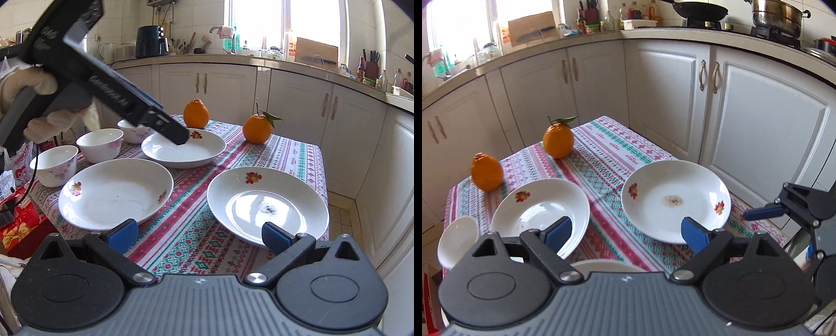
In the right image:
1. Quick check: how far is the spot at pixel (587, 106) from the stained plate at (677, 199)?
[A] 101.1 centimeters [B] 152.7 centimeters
A
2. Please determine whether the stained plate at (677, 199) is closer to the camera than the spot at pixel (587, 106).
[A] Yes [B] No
A
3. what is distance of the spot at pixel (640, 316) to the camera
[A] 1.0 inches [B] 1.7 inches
B
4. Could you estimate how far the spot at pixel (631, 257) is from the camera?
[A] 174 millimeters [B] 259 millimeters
B
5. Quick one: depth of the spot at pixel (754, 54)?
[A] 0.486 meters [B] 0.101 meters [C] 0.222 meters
A
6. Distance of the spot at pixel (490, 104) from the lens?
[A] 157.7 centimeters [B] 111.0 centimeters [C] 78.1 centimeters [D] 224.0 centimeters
C
